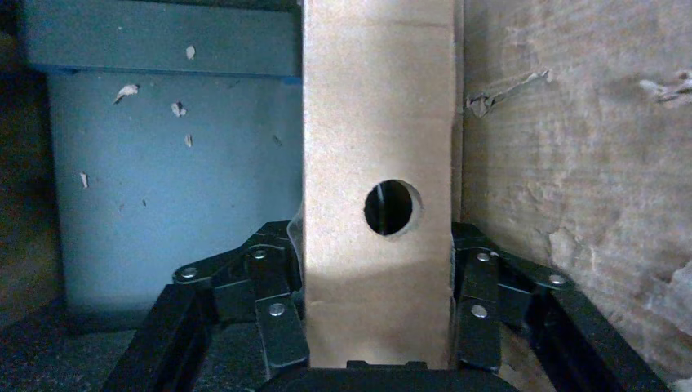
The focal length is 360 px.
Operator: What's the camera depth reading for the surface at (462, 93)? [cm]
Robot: 15.1 centimetres.
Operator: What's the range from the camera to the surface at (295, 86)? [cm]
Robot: 25.8 centimetres.
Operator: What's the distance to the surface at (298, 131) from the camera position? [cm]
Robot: 26.4 centimetres.
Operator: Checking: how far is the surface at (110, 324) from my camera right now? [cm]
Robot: 25.9 centimetres.
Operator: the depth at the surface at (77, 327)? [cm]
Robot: 25.5 centimetres.
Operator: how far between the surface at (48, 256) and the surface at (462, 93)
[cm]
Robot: 27.9 centimetres.
